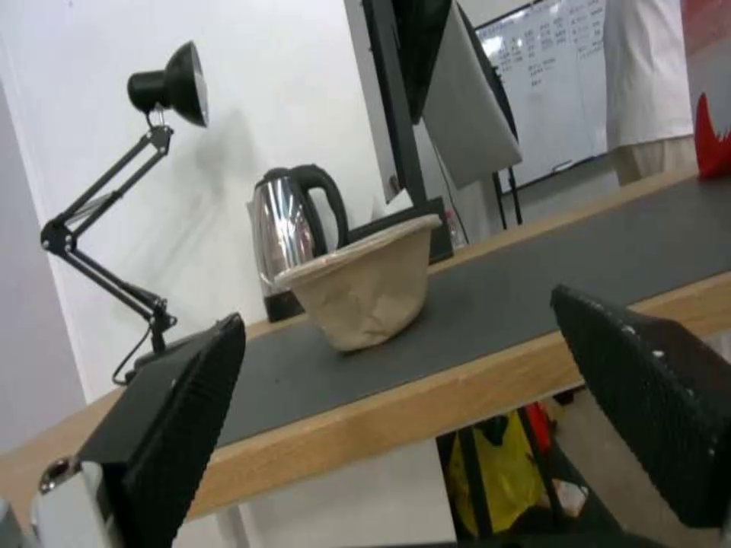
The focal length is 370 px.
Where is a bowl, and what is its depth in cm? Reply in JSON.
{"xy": [362, 291], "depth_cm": 31.6}
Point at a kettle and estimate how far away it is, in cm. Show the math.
Location: (285, 219)
Opposite edges: (254, 247), (347, 236)
Size in pixels = √((347 − 254)² + (247 − 236)²) = 94 px
Actual size ≈ 19.9 cm
Distance from the camera = focal length × actual size ÷ size in pixels = 370 × 19.9 ÷ 94 = 78.3 cm
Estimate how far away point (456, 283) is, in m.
0.52
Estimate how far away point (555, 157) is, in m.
2.60
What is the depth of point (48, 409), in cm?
85.7
